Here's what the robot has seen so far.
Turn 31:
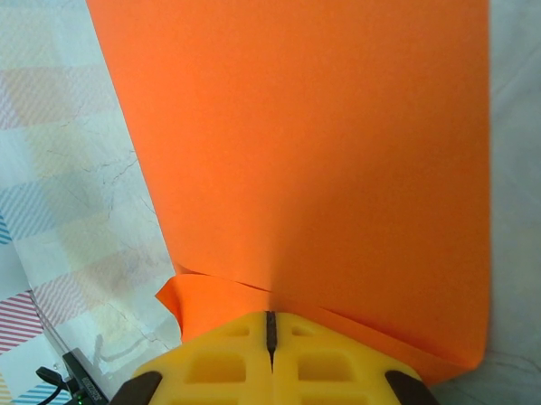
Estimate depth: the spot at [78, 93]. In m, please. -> around 0.143 metres
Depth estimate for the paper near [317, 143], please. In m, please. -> around 0.066 metres
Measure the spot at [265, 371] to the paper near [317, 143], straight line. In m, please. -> around 0.042 metres
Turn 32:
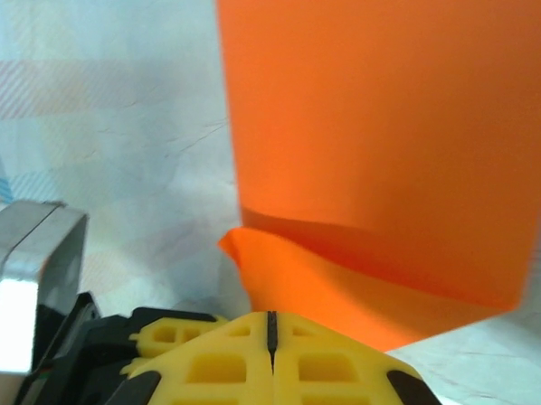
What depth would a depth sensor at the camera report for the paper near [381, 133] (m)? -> around 0.097 metres
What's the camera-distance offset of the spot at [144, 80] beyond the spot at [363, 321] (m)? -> around 0.058 metres
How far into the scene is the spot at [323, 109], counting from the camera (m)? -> around 0.107 metres
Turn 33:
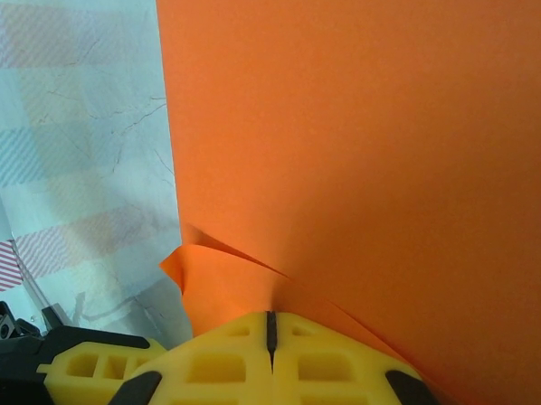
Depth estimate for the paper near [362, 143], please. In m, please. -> around 0.062 metres
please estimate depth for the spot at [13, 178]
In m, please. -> around 0.363 metres
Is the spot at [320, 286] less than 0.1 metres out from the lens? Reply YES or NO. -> YES
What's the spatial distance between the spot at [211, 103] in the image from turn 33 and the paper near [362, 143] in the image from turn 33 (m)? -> around 0.043 metres
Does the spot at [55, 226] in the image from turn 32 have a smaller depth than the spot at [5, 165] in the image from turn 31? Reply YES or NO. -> YES
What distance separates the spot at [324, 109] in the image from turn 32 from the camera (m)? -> around 0.107 metres
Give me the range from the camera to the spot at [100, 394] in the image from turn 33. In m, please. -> around 0.128 metres
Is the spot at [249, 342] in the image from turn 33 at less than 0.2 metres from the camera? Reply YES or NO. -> YES
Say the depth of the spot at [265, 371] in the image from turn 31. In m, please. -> around 0.062 metres
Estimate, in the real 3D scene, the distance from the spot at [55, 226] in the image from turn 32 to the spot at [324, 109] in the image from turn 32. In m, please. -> around 0.095 metres
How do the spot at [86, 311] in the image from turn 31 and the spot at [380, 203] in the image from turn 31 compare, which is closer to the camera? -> the spot at [380, 203] in the image from turn 31
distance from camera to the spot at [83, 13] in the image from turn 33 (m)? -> around 0.129 metres
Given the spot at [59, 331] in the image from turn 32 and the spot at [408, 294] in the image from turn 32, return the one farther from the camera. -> the spot at [59, 331] in the image from turn 32
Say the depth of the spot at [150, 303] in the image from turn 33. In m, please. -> around 0.165 metres
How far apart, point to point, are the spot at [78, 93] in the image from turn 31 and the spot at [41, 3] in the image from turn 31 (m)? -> around 0.038 metres
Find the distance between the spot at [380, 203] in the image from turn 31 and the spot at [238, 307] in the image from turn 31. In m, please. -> around 0.061 metres
